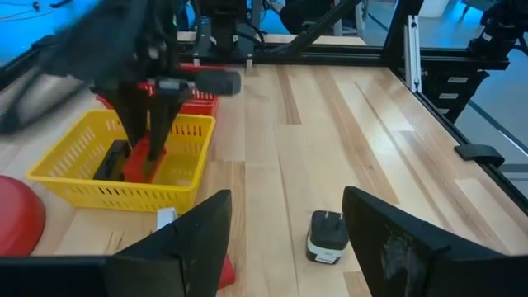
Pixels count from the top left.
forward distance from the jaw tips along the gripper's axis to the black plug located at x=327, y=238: 91 mm.
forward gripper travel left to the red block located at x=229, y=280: 76 mm.
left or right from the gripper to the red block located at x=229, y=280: Left.
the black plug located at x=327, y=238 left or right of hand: Right.
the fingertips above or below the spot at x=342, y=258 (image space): Above.
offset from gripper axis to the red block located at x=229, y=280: 41 mm left / 123 mm down.
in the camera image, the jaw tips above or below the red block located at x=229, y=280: Above.
